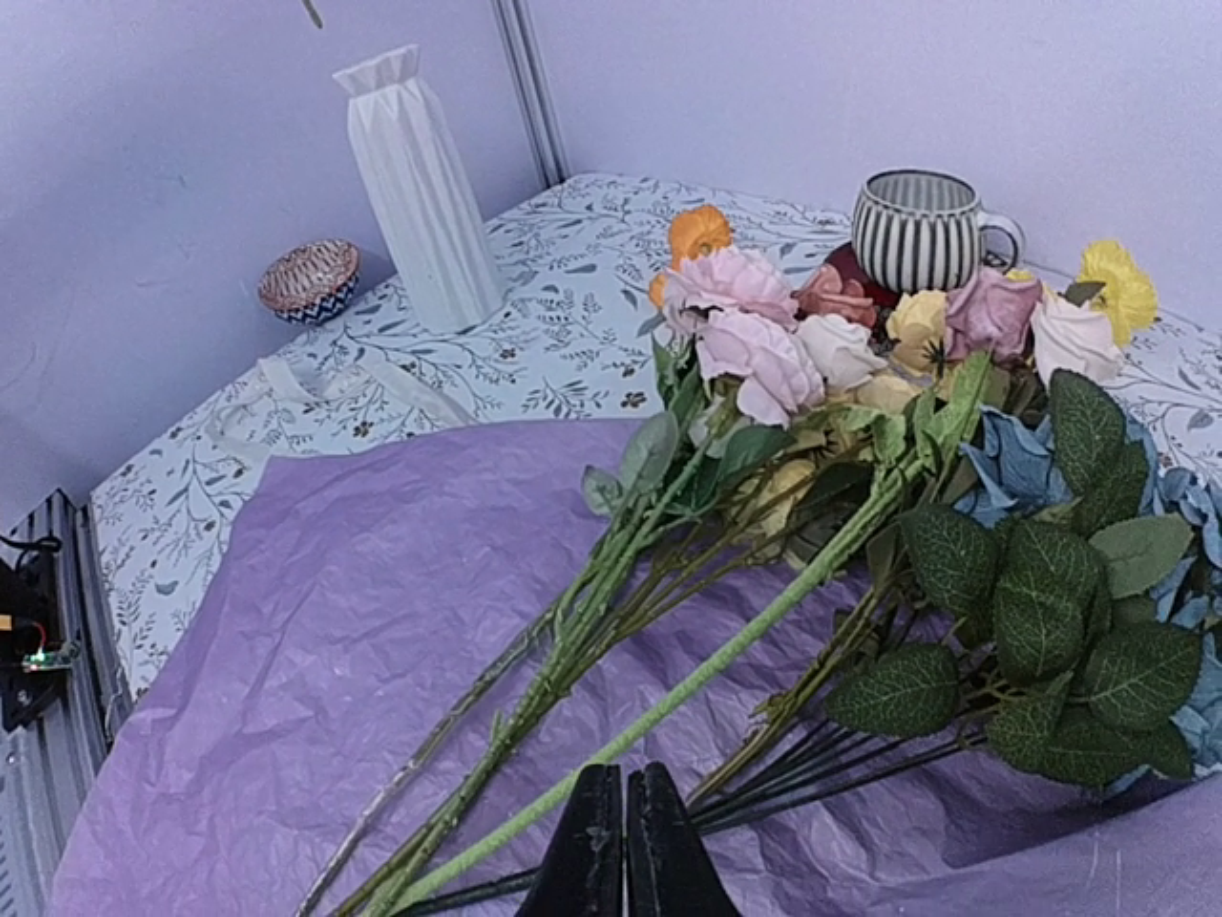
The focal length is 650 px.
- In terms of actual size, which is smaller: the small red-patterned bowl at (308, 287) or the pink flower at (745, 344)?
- The pink flower
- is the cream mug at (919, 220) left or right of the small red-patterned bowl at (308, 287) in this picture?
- Right
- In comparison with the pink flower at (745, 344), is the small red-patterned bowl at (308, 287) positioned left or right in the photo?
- Left
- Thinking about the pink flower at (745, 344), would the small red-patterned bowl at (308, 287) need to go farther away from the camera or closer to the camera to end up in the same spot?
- Closer
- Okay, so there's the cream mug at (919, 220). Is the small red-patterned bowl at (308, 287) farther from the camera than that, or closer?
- Farther
